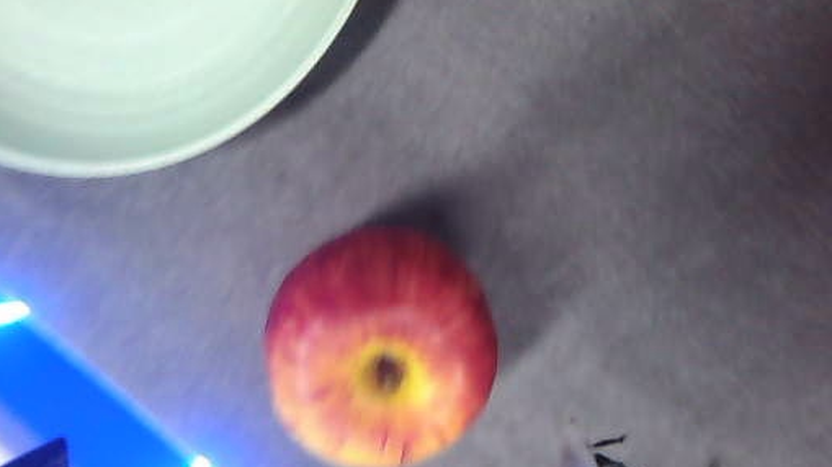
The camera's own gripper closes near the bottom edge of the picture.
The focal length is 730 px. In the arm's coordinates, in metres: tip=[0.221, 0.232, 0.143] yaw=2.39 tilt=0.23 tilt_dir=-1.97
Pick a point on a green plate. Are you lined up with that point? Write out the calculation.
Green plate: at (98, 43)
Going straight down, the gripper lands at: (341, 368)
Error right in the image ~ -0.088 m
Error up in the image ~ 0.098 m
Image right, in the arm's axes = (cos(yaw), sin(yaw)) = (cos(2.39), sin(2.39)) = (-0.731, 0.683)
Image up, in the arm's axes = (-sin(yaw), cos(yaw)) = (-0.683, -0.731)
Move = error right * image right + error up * image up = -0.088 * (-0.731, 0.683) + 0.098 * (-0.683, -0.731) = (-0.003, -0.132) m
Target = tip + move = (0.221, 0.232) + (-0.003, -0.132) = (0.218, 0.100) m
Distance to move = sqrt((-0.003)**2 + (-0.132)**2) = 0.132 m
Lined up (within 0.02 m)? 0.132 >= 0.02, so no
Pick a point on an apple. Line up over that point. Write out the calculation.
Apple: at (383, 345)
Going straight down, the gripper lands at: (341, 368)
Error right in the image ~ 0.012 m
Error up in the image ~ 0.007 m
Image right, in the arm's axes = (cos(yaw), sin(yaw)) = (cos(2.39), sin(2.39)) = (-0.731, 0.683)
Image up, in the arm's axes = (-sin(yaw), cos(yaw)) = (-0.683, -0.731)
Move = error right * image right + error up * image up = 0.012 * (-0.731, 0.683) + 0.007 * (-0.683, -0.731) = (-0.014, 0.003) m
Target = tip + move = (0.221, 0.232) + (-0.014, 0.003) = (0.207, 0.235) m
Distance to move = sqrt((-0.014)**2 + 0.003**2) = 0.014 m
Already lined up (within 0.02 m)? 0.014 < 0.02, so yes
